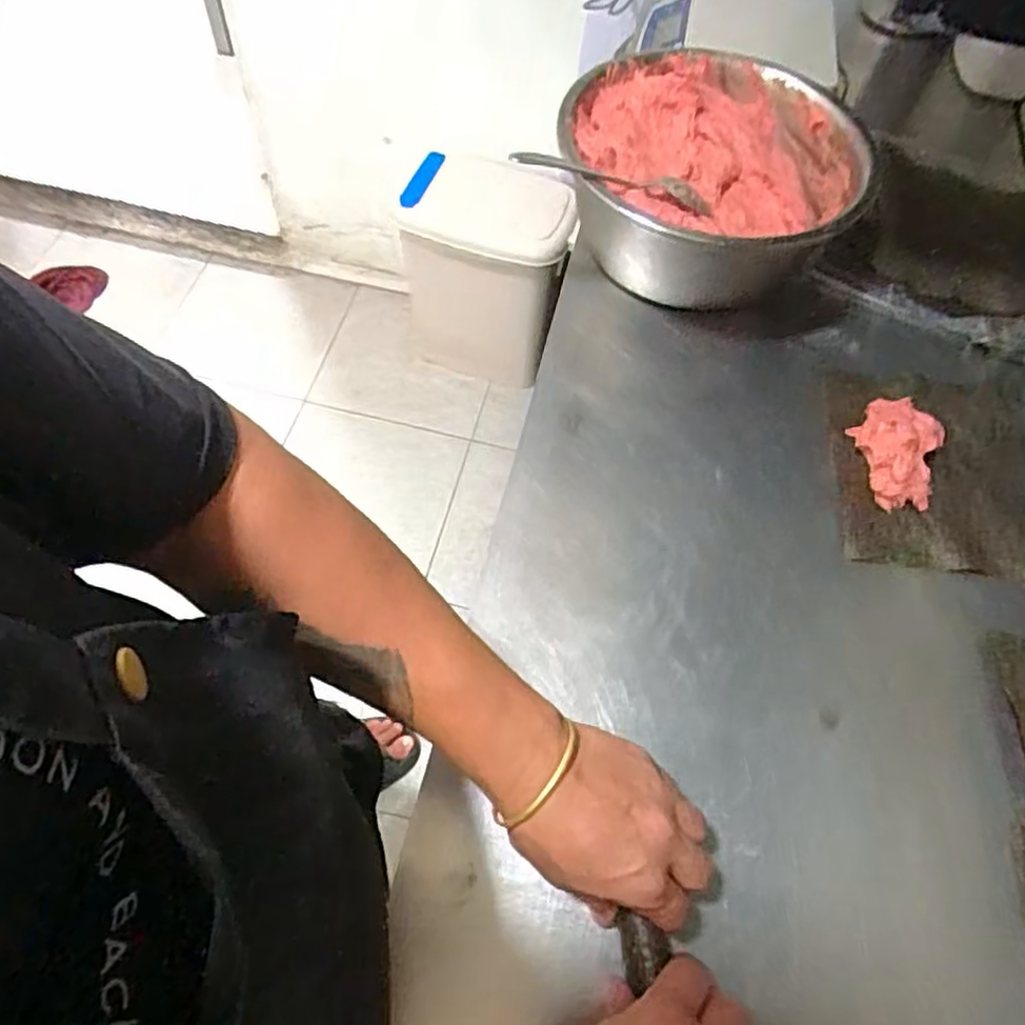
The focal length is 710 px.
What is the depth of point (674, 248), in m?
0.649
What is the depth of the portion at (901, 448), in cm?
61.6
